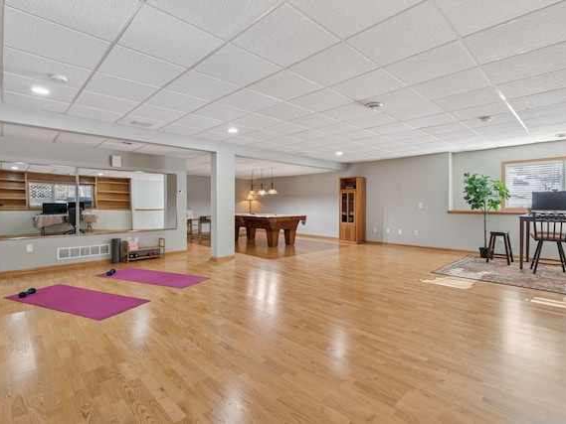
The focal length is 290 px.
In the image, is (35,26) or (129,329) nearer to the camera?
(35,26)

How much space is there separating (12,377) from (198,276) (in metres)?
2.86

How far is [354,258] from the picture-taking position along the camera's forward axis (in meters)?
6.43

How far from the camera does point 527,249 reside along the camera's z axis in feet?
18.7

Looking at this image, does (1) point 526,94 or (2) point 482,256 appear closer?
(1) point 526,94

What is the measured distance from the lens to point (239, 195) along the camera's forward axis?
13.1 meters

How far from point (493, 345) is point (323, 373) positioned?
153 cm

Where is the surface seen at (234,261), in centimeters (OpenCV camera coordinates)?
(-102, 103, 600)

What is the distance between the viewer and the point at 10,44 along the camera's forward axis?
228 centimetres

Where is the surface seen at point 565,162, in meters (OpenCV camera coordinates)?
(5.76, -1.02, 6.07)

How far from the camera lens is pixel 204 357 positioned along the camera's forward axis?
2.21m

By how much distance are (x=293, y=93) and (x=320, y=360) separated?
9.23 ft

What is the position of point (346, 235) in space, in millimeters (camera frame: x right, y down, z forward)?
(1964, 742, 9056)

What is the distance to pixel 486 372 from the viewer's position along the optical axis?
6.70ft

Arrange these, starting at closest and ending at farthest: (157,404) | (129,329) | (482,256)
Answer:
(157,404) < (129,329) < (482,256)

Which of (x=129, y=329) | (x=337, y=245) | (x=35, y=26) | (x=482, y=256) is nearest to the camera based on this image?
(x=35, y=26)

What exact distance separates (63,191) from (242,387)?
5.68m

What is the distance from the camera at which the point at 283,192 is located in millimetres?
11871

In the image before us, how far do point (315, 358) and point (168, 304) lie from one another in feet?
6.58

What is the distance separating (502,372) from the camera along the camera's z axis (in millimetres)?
2048

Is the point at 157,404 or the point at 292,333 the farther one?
the point at 292,333

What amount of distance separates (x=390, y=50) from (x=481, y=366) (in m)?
2.57

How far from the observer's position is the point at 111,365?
2081 mm
